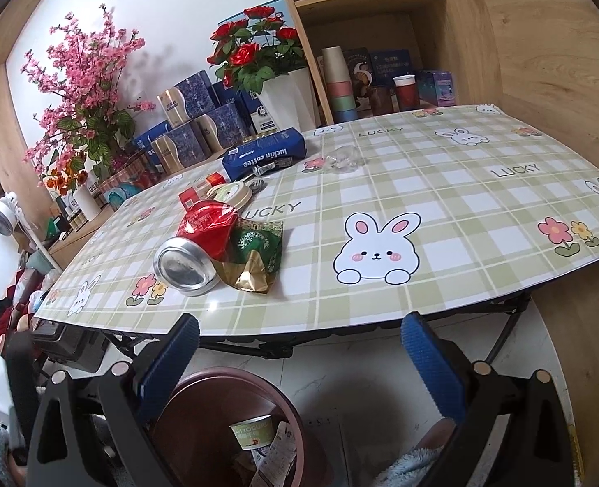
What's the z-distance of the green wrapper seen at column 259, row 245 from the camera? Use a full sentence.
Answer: From where the picture was taken, the green wrapper seen at column 259, row 245 is about 21.7 cm away.
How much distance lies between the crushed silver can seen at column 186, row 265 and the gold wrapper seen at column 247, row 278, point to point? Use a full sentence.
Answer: The vector from the crushed silver can seen at column 186, row 265 to the gold wrapper seen at column 247, row 278 has a length of 6.0 cm.
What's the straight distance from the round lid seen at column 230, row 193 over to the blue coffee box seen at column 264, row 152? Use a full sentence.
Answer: The segment joining the round lid seen at column 230, row 193 and the blue coffee box seen at column 264, row 152 has a length of 10.8 cm.
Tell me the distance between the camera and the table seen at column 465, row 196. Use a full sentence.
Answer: The camera depth at the table seen at column 465, row 196 is 22.2 cm.
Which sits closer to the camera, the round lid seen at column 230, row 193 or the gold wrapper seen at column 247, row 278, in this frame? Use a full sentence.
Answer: Comparing the round lid seen at column 230, row 193 with the gold wrapper seen at column 247, row 278, the nearer to the camera is the gold wrapper.
